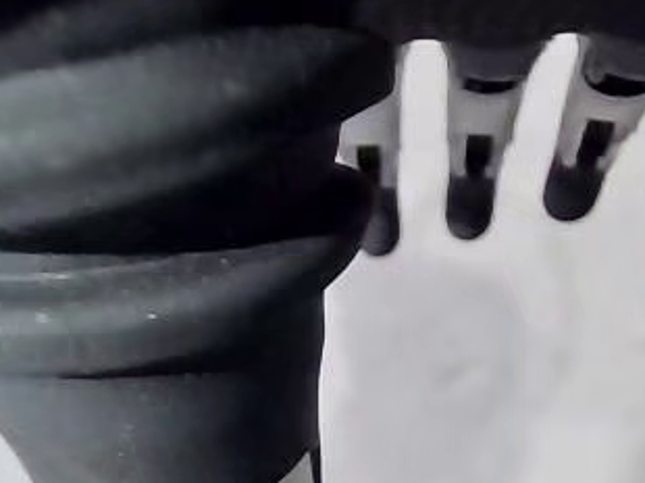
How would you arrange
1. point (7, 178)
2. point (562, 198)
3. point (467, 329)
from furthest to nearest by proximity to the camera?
point (467, 329) → point (562, 198) → point (7, 178)

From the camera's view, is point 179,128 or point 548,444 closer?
point 179,128

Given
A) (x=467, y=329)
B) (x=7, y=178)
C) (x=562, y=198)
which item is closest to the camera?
(x=7, y=178)

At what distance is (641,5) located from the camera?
0.308 feet

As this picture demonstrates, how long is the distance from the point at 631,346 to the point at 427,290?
159mm

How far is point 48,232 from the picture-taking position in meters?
0.05

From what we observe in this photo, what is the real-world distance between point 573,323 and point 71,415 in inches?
11.64

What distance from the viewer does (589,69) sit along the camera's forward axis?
136 mm

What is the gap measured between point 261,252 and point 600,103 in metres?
0.12

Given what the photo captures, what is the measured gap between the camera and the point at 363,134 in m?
0.14

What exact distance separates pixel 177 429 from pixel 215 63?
0.03 m

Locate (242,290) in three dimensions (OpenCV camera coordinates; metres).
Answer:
(-0.007, 0.004, 0.055)

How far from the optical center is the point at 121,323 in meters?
0.05

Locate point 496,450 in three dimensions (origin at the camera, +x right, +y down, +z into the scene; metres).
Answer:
(0.077, 0.094, 0.268)

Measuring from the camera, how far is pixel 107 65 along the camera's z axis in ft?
0.16

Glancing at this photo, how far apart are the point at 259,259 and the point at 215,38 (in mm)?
17

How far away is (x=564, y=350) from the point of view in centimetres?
30.4

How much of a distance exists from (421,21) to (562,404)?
255 mm

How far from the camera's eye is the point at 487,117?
0.15m

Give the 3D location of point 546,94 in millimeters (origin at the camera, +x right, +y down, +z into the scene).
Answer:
(113, -74, 319)

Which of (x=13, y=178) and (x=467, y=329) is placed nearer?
(x=13, y=178)

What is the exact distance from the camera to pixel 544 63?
0.32 metres

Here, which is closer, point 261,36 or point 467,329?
point 261,36
